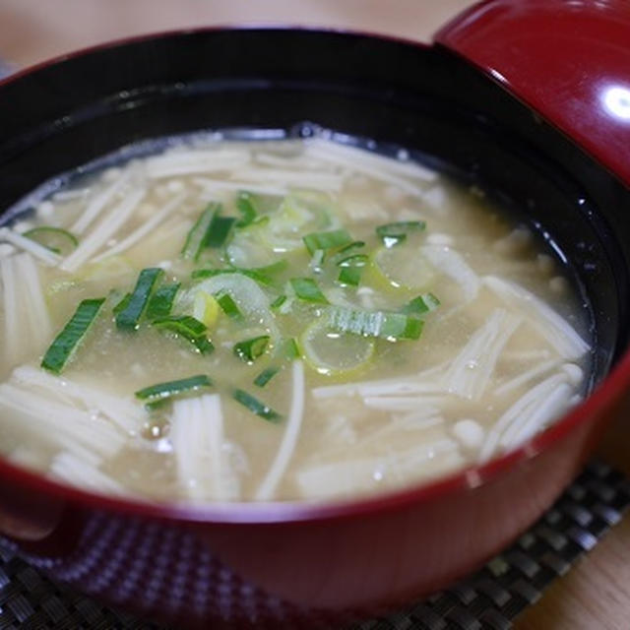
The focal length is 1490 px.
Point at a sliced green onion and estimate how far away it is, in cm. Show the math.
Location: (374, 323)
Opposite edges: (328, 317), (421, 329)
Size in pixels = √((421 − 328)² + (329 − 317)²) = 94 px
Physical size ≈ 1.7 cm
Distance = focal length × physical size / size in pixels = 1490 × 1.7 / 94 = 26.9 cm
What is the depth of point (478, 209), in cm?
31.2
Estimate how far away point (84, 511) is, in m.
0.21
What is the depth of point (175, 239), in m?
0.30
